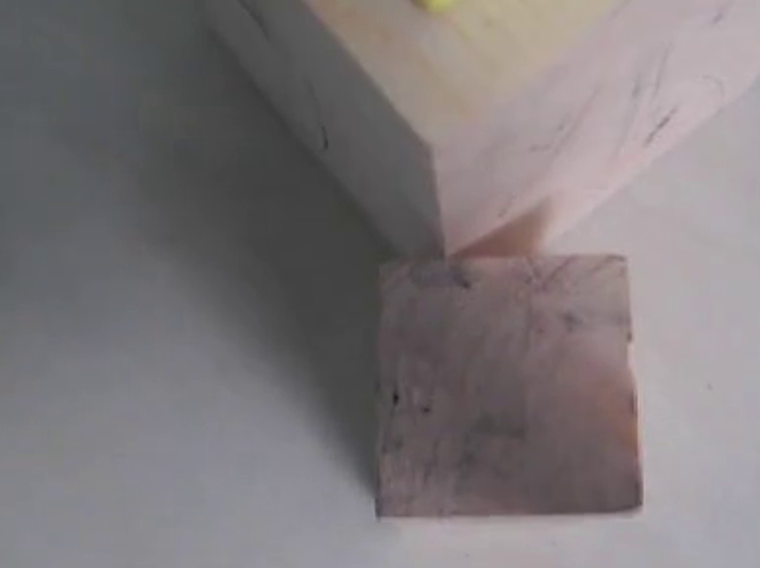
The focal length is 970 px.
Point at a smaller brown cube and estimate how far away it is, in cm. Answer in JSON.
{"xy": [506, 401], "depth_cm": 14.1}
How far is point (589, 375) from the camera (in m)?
0.142
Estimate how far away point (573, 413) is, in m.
0.141
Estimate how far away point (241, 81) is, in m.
0.194
